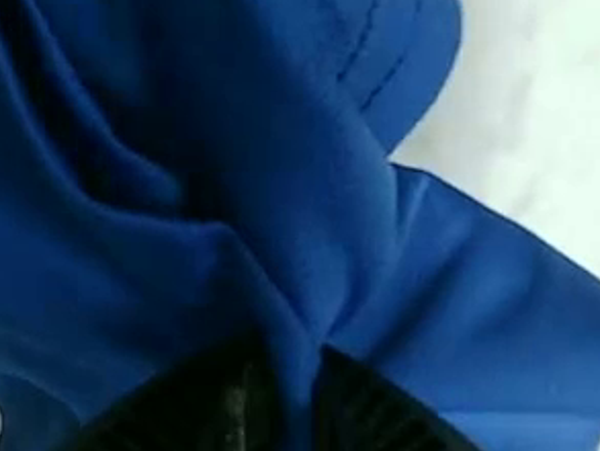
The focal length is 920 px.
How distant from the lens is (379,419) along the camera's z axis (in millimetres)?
118

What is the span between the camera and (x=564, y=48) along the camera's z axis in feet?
0.671

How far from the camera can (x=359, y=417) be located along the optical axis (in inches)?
4.67

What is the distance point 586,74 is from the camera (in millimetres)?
206

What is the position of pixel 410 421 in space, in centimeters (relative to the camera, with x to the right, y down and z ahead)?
(1.4, 2.5, 11.6)

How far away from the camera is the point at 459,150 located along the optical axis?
0.210 m

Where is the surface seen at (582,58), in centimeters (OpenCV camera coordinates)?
(6.3, -3.7, 20.5)

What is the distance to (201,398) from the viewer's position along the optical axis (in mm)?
120

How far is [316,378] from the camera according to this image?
0.136 meters

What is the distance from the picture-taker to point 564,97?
207 millimetres

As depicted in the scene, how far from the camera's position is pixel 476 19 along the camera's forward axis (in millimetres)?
203
